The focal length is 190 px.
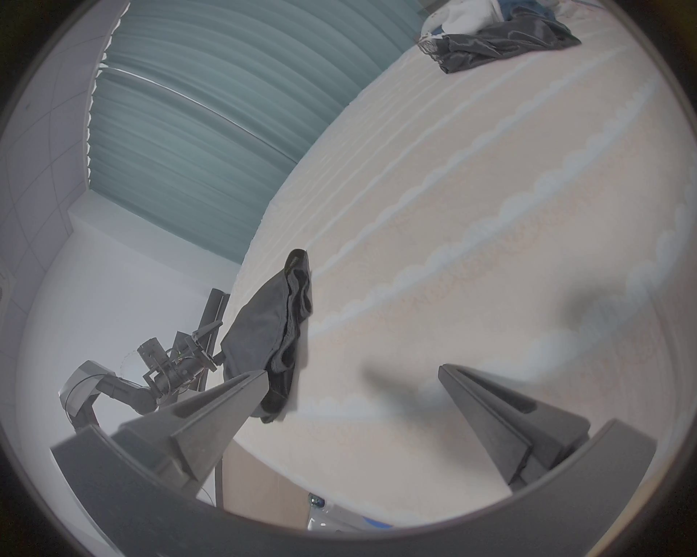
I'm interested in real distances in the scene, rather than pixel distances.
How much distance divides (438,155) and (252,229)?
2.220 meters

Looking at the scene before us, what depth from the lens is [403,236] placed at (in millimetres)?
145

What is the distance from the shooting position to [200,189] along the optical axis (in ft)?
4.846

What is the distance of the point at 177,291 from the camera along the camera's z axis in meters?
1.786

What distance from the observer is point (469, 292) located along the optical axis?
91 mm

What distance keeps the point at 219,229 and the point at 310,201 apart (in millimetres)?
2114

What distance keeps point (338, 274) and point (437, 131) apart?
194 mm

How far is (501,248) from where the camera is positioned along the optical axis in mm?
84

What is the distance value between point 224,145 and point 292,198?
134.9 cm

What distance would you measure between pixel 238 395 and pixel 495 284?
0.131 metres

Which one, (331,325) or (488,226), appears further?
(331,325)

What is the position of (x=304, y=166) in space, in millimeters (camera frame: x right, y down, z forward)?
(-195, -507, 764)

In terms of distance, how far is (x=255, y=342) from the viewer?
253mm

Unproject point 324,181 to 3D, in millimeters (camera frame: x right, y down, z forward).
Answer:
(-52, -217, 390)

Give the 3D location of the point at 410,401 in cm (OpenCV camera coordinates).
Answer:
(3.5, 6.7, 8.9)

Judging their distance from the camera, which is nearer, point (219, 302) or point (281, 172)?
point (281, 172)

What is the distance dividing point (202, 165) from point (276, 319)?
197.1cm

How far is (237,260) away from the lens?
2.356 m

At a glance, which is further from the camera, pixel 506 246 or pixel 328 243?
pixel 328 243

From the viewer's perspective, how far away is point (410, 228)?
0.143m

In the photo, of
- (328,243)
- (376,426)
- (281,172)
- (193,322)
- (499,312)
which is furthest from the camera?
(193,322)

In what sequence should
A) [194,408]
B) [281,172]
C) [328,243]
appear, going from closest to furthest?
[194,408]
[328,243]
[281,172]

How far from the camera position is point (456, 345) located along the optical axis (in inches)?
3.37
